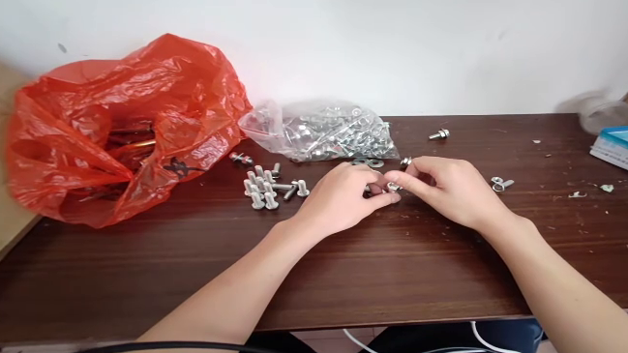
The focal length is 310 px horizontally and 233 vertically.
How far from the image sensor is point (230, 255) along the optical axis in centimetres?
30.6

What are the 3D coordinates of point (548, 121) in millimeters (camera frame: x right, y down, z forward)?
(390, -121, 477)

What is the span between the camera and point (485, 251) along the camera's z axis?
0.919 ft

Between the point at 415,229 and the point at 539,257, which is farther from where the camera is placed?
the point at 415,229

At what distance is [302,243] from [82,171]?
0.269 metres

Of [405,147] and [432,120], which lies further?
[432,120]

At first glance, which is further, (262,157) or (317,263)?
(262,157)

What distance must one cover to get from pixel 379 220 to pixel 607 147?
346mm

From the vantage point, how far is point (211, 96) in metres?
0.360

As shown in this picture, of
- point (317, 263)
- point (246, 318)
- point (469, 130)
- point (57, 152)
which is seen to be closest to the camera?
point (246, 318)

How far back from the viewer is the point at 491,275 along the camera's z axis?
0.259m

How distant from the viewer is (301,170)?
1.357 ft

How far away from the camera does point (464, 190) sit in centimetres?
26.4

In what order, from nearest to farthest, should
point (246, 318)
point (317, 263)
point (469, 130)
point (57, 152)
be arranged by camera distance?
1. point (246, 318)
2. point (317, 263)
3. point (57, 152)
4. point (469, 130)

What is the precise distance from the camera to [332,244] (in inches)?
11.97

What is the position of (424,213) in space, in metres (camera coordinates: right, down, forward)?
(0.120, 0.053, 0.325)

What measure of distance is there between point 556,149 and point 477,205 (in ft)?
0.888

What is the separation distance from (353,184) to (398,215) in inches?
3.17

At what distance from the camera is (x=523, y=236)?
0.791 feet

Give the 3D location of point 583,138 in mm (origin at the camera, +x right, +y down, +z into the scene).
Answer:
(411, -77, 431)

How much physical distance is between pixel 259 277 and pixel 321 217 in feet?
0.252

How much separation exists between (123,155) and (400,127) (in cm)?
38.7

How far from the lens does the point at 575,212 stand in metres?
0.316
